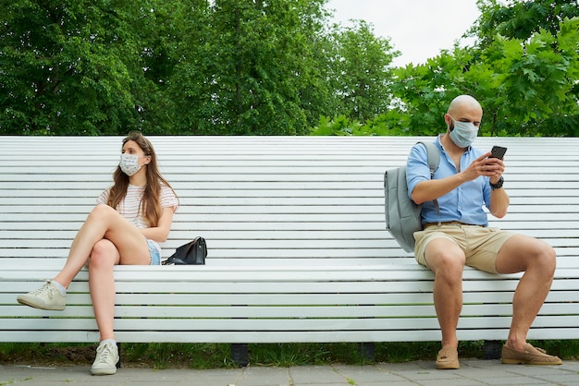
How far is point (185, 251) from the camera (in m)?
4.55
